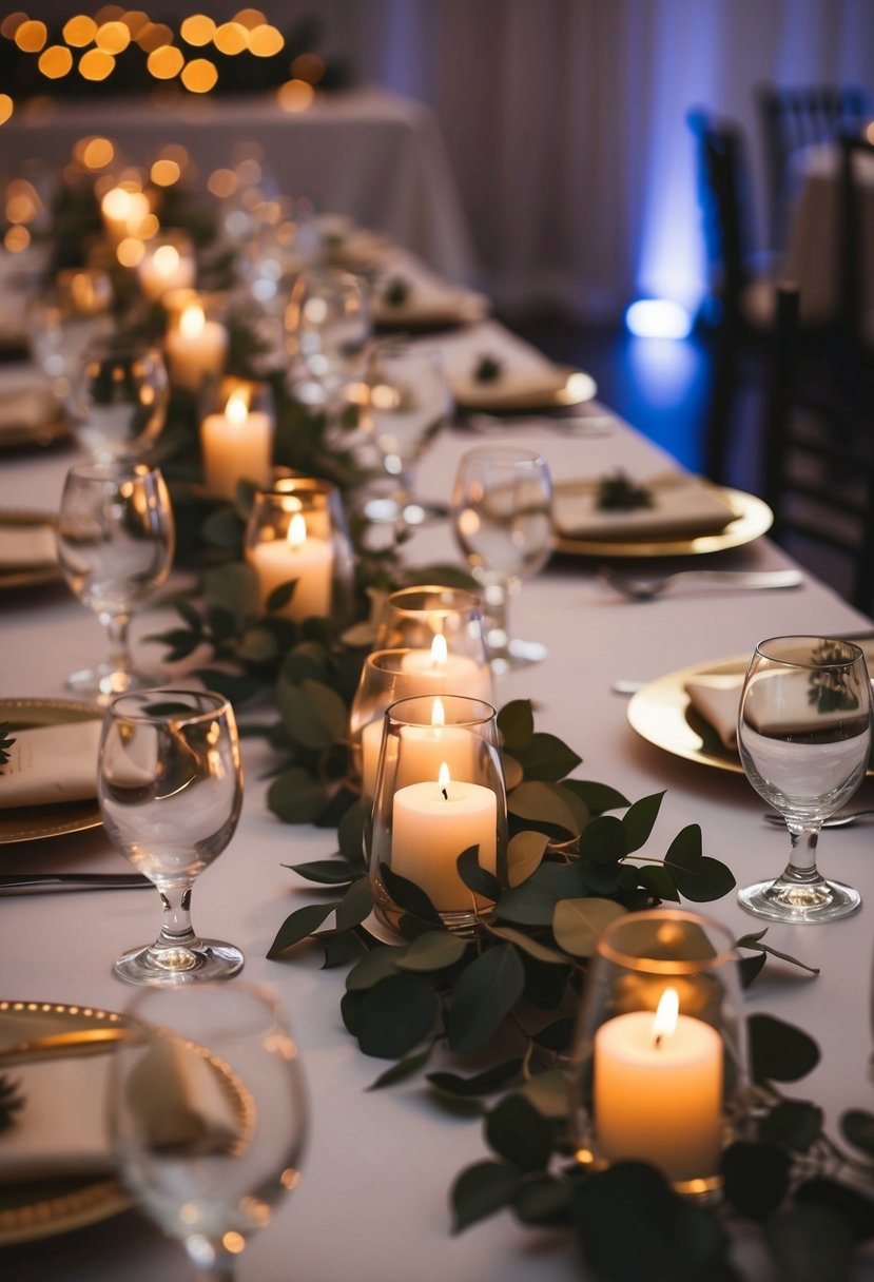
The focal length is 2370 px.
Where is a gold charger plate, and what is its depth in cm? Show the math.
Position in the image: (701, 545)
Edges: (555, 550), (773, 517)
Apparent span = sqrt((773 - 555)**2 + (550 - 517)**2) = 220 px
Physical span ~ 20.0 cm
Depth = focal length * physical span / apparent span = 2370 * 20.0 / 220 = 215.5 cm
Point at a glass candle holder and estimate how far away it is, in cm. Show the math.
Position in the image: (661, 1048)
Edges: (664, 909), (666, 1179)
Apparent span = sqrt((666 - 664)**2 + (1179 - 909)**2) = 270 px
Physical span ~ 12.4 cm
Depth = focal length * physical span / apparent span = 2370 * 12.4 / 270 = 108.8 cm
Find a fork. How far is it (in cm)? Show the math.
Position in the image: (699, 579)
Edges: (599, 581), (801, 576)
Apparent span = sqrt((801 - 599)**2 + (581 - 576)**2) = 202 px
Physical span ~ 17.6 cm
Depth = focal length * physical span / apparent span = 2370 * 17.6 / 202 = 206.5 cm
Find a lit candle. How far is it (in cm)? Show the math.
Position in the image: (660, 1091)
Edges: (647, 1012), (673, 1179)
Apparent span = sqrt((673 - 647)**2 + (1179 - 1012)**2) = 169 px
Physical span ~ 7.7 cm
Depth = focal length * physical span / apparent span = 2370 * 7.7 / 169 = 108.0 cm
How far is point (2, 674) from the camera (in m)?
1.828
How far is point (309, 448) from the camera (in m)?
2.287
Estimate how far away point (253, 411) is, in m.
2.185
